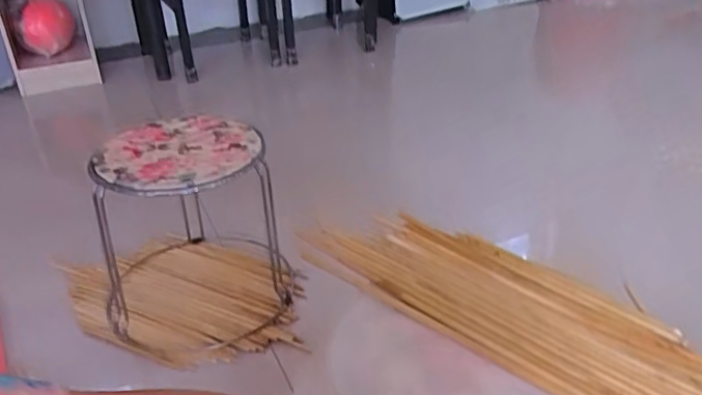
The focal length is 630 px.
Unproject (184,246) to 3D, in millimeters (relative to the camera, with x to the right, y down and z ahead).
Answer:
(-372, 109, 1418)

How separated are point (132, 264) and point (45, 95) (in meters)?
1.456

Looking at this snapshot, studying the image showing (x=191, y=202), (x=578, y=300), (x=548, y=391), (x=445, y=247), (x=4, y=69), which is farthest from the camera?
(x=4, y=69)

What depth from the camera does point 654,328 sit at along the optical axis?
2.177 ft

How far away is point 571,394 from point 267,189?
662 mm

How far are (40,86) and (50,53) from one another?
25.1 centimetres

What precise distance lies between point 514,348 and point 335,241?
0.278m

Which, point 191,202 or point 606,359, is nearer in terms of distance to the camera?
point 606,359

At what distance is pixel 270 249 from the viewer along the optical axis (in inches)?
54.86

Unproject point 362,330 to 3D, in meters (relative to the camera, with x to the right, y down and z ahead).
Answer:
(0.013, 0.152, 0.727)

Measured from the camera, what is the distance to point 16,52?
2242 millimetres

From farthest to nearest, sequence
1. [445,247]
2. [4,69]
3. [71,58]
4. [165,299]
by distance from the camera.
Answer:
1. [71,58]
2. [4,69]
3. [165,299]
4. [445,247]

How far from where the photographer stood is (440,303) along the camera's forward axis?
70.9 centimetres

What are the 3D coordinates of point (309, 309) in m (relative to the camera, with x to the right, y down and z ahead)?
(-0.083, 0.223, 1.264)

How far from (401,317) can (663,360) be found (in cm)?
26.2

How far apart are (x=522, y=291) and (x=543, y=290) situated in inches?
1.03

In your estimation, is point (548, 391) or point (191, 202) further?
point (191, 202)

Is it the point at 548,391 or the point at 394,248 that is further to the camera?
the point at 394,248

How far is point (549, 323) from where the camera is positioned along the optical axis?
0.671 m

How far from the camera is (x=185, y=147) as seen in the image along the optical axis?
1.093 m

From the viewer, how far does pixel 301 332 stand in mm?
1156

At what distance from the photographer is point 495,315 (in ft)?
2.242

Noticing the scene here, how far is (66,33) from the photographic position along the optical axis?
231.9 centimetres
